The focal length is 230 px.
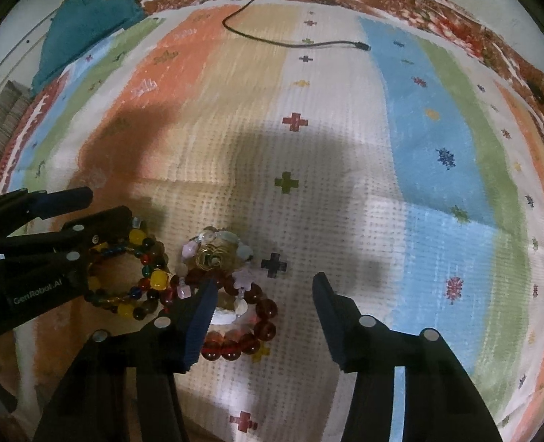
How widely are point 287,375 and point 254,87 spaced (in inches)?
9.36

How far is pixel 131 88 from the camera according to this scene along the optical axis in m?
0.208

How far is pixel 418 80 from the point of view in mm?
194

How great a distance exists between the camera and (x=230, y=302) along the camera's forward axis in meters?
0.132

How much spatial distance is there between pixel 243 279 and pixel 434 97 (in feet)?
0.934

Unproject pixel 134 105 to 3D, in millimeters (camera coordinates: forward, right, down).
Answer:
(196, -155, -132)

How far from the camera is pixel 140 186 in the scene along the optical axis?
0.163m

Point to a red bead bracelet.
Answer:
(265, 329)

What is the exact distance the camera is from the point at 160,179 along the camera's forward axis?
0.163 m

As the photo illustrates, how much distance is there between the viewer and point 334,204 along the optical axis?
0.478 feet

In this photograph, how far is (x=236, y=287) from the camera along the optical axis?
0.134 metres

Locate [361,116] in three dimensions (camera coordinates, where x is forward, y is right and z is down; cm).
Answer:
(17.2, 8.0, -9.3)

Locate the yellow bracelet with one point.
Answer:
(138, 275)

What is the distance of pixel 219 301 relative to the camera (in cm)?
13.2

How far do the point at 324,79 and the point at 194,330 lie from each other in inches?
9.15

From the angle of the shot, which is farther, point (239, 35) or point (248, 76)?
point (239, 35)

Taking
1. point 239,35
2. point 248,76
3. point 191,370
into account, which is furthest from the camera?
point 239,35

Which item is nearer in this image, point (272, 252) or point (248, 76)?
point (272, 252)

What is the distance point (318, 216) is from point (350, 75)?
0.169 m
